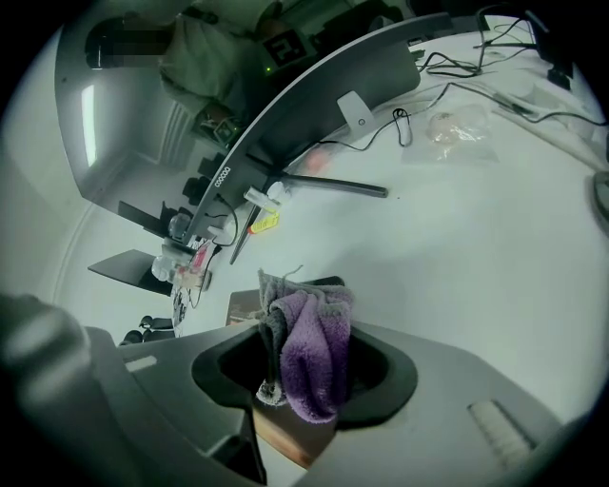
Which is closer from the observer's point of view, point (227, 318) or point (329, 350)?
point (329, 350)

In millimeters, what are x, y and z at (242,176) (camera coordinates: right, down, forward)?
(-116, -130, 242)

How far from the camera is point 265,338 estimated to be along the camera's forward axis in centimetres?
7.8

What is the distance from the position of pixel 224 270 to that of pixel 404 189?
400 mm

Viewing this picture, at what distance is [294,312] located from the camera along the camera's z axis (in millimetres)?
84

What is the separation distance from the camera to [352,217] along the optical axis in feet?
0.455

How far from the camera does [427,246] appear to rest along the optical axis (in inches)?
3.27

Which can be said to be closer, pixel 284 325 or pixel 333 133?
pixel 284 325

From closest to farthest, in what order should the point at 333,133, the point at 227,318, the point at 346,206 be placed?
the point at 346,206 < the point at 333,133 < the point at 227,318

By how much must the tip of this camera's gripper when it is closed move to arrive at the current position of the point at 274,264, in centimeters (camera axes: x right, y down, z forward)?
(-3.5, -2.6, 9.2)

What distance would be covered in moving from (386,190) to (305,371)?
15.1 cm

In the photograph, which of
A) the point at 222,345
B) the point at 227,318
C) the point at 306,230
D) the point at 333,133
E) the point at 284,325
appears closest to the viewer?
the point at 222,345

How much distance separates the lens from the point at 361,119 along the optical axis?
17.3 centimetres

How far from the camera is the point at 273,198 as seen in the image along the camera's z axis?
0.236 meters

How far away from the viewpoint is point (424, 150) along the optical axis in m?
0.102

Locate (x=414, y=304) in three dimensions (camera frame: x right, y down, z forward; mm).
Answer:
(72, 39, 77)

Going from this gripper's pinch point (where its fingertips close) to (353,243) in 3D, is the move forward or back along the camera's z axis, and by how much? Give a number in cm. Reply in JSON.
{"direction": "forward", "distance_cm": 2.1}

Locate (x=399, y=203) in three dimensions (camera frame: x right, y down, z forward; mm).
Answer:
(82, -37, 109)

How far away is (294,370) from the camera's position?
0.062 m

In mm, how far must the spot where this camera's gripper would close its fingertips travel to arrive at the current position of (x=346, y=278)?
52

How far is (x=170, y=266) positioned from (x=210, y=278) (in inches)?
5.09

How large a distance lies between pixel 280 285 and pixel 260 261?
14.0 cm

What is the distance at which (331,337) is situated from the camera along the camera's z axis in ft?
0.241

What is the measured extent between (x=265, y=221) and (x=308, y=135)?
0.557 feet

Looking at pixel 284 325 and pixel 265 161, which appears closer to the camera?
pixel 284 325

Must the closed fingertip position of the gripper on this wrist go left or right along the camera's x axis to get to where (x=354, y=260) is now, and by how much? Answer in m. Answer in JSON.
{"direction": "right", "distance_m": 0.050}

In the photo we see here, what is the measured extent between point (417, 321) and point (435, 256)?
1.78 inches
